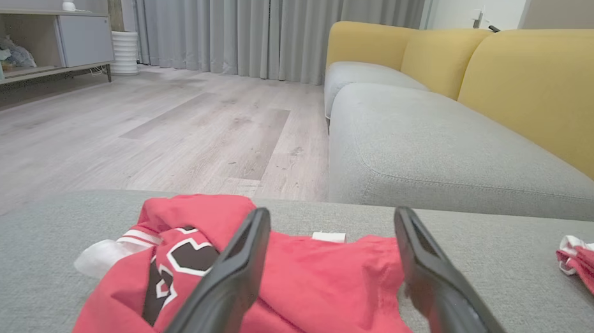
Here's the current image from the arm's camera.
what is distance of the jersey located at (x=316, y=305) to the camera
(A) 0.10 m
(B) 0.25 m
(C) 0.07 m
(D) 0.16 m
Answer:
(D) 0.16 m
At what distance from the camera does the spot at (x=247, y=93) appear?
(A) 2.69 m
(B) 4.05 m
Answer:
(A) 2.69 m
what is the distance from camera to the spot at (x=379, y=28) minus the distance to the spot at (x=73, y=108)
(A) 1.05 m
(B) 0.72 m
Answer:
(B) 0.72 m
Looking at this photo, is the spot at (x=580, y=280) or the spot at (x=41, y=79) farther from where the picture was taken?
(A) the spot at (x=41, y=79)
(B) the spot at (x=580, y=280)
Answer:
(A) the spot at (x=41, y=79)
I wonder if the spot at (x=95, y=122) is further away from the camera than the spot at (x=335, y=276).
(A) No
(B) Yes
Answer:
(B) Yes
